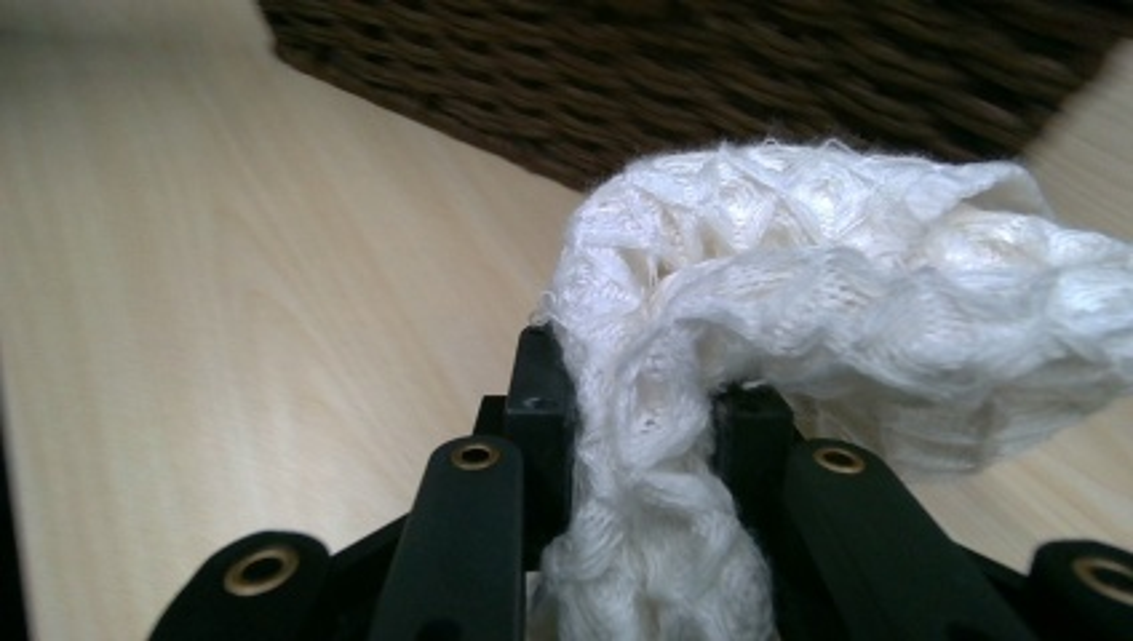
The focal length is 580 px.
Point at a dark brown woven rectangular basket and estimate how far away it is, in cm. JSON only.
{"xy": [575, 86], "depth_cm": 17.8}
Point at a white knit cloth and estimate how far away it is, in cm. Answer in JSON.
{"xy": [872, 281], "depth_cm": 7.3}
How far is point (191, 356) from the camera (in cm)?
16.7
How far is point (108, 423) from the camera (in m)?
0.16
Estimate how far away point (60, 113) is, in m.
0.22
